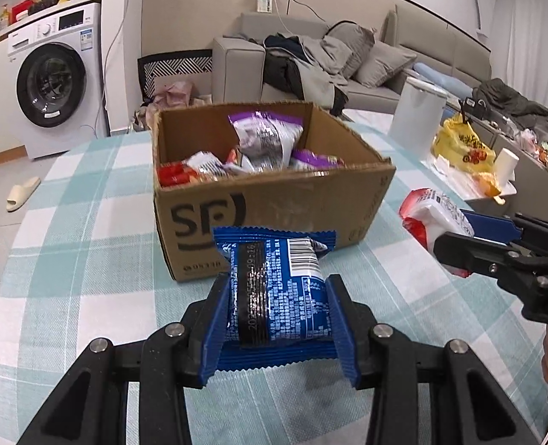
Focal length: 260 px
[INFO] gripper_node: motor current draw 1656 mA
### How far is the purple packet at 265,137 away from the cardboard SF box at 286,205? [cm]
6.9 cm.

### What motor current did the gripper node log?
The gripper node logged a motor current of 1656 mA.

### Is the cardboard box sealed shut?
No, it's open.

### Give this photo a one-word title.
Unpacking

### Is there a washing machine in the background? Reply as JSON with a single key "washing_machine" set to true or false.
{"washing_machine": true}

